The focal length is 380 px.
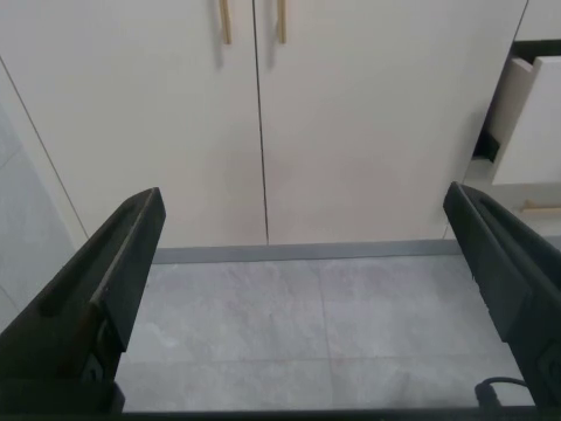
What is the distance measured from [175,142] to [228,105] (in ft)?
0.408

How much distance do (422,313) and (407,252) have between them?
6.99 inches

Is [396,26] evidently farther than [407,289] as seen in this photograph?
No

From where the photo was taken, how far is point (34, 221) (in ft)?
2.361

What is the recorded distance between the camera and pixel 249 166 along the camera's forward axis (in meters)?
0.754

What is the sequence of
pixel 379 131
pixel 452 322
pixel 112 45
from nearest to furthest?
pixel 112 45 → pixel 379 131 → pixel 452 322

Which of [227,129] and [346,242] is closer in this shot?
[227,129]

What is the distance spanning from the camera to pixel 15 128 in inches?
26.44

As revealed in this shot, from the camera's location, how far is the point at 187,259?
0.987m

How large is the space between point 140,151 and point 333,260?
54.6 cm

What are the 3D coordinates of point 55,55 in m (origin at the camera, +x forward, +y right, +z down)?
(0.598, -0.356, -0.245)

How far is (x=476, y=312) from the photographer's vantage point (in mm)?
876

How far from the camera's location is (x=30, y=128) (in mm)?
674

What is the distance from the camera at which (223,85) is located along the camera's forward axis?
0.645m

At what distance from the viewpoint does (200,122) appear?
68.6 centimetres

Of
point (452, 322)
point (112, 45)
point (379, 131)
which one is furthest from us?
point (452, 322)

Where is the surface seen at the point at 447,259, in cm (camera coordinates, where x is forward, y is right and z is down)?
(98.8, 43.2, 12.6)

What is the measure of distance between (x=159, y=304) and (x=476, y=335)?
0.727 metres

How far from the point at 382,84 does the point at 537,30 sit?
0.826 feet

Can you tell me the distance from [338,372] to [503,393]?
0.323m

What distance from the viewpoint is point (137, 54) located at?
23.78 inches

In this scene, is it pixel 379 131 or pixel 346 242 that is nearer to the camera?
pixel 379 131

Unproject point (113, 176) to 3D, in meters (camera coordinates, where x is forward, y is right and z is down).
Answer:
(0.750, -0.329, -0.068)
